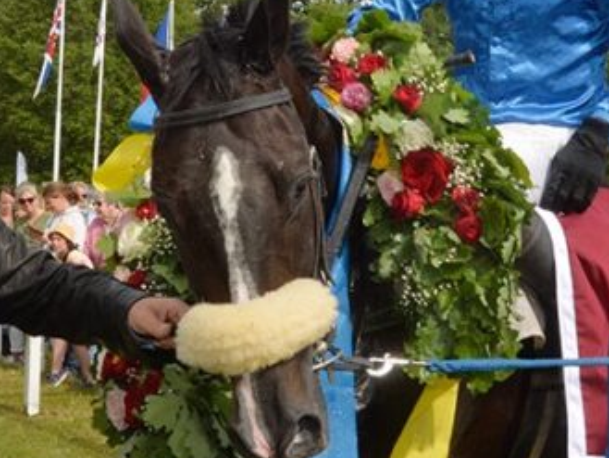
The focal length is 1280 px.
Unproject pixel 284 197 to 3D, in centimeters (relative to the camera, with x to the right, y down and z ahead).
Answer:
(-4, -7, 266)

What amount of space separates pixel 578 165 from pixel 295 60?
3.35 feet

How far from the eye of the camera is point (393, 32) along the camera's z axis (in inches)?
135

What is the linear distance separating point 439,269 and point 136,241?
783 millimetres

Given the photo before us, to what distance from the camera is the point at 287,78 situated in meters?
2.91

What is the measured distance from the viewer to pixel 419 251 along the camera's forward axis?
3.17m

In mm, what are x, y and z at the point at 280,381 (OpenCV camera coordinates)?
(-46, 295, 2556)

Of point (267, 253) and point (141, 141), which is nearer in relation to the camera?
point (267, 253)

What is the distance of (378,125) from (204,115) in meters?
0.64

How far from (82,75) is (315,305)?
40.1m

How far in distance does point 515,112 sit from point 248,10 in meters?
1.35

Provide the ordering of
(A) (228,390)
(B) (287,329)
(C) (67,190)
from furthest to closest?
(C) (67,190), (A) (228,390), (B) (287,329)

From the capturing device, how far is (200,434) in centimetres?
318

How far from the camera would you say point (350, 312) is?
3.26 metres

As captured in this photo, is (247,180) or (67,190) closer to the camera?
(247,180)

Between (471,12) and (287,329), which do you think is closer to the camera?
(287,329)

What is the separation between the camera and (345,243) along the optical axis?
3216mm

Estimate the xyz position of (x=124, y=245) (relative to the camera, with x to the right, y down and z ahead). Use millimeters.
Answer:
(-463, 41, 3366)

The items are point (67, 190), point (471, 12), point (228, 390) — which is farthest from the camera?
point (67, 190)

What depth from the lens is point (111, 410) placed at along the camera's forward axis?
11.5 ft

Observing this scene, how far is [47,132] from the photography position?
42.1m

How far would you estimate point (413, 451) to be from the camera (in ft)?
10.9

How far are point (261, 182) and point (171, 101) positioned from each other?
0.94 ft
